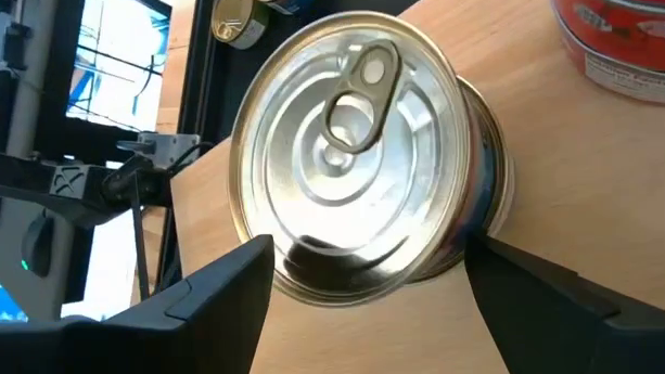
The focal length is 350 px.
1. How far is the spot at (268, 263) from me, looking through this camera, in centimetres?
9.8cm
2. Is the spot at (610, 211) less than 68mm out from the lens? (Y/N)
N
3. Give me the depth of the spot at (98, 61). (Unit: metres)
2.231m
